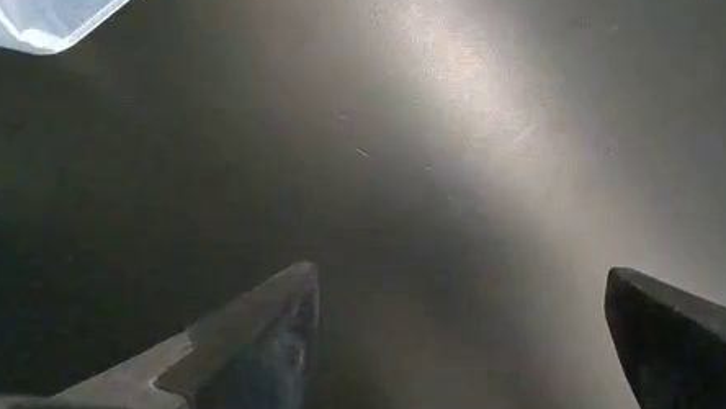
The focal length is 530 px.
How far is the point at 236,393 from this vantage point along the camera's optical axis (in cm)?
7.3

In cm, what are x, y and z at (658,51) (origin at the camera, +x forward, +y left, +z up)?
(20.5, -12.1, 6.3)

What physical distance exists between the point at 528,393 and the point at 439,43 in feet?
0.49

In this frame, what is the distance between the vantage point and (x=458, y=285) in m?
0.22

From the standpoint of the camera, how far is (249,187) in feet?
0.74

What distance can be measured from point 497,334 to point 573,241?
49mm

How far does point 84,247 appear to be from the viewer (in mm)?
236

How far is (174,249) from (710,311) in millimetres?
203

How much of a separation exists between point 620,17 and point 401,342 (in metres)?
0.16

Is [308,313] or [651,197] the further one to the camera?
[651,197]

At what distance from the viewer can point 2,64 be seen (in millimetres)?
240

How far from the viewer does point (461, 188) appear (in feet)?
0.71

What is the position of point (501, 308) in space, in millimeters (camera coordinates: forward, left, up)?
(214, -57, -43)

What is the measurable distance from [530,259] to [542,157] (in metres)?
0.04

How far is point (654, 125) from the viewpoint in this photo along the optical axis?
206 millimetres

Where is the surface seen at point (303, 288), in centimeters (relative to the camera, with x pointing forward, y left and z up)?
(10.0, 1.1, -1.6)

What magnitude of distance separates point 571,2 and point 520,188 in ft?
0.26

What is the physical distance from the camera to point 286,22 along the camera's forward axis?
0.736ft

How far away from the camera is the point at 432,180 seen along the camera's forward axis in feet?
0.71

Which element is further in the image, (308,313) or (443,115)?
(443,115)
